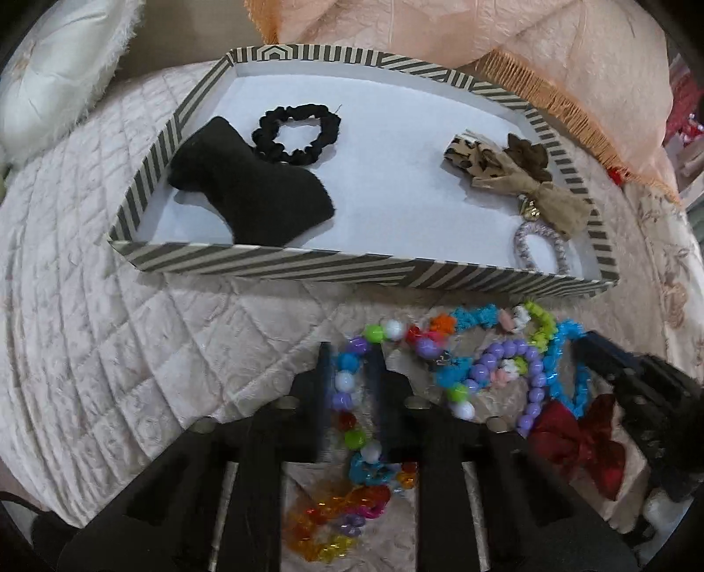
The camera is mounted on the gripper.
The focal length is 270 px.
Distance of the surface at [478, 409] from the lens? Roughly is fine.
Around 120 mm.
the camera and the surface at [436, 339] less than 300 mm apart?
Yes.
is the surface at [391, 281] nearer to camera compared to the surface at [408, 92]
Yes.
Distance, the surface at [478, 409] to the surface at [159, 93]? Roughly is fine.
Around 415 mm.
